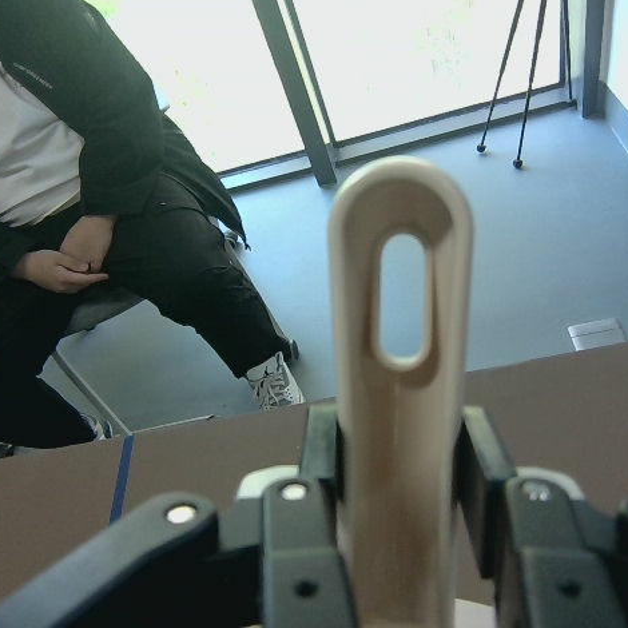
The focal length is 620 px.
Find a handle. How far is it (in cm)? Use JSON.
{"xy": [400, 404], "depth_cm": 15.1}
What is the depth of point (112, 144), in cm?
94.1
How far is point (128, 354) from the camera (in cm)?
182.3
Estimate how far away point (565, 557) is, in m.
0.087
